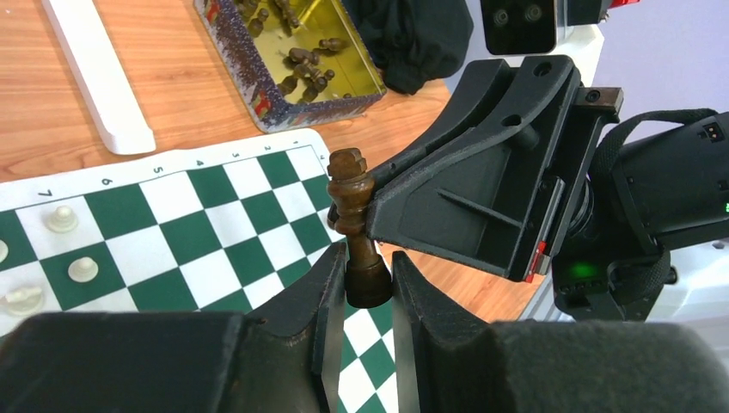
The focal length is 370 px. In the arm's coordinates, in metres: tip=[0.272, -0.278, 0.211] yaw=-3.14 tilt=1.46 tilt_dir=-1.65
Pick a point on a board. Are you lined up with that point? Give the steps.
Board: pixel (201, 231)
Going straight down, the gripper lands at: (369, 256)
Offset right in the picture ≈ -0.032 m
Offset up in the picture ≈ 0.082 m
Picture right, in the arm's axes = (cos(yaw), sin(yaw)) = (cos(-3.14), sin(-3.14)) = (-1.000, -0.002)
Picture up, in the arm's axes = (-sin(yaw), cos(yaw)) = (0.002, -1.000)
Move = offset right × picture right + offset up × picture up = -0.032 × (-1.000, -0.002) + 0.082 × (0.002, -1.000) = (0.032, -0.082) m
New position = tip + move = (0.272, -0.278) + (0.032, -0.082) = (0.304, -0.360) m
Distance to move = √(0.032² + (-0.082)²) = 0.088 m
Lined up (within 0.02 m)? 0.088 ≥ 0.02, so no
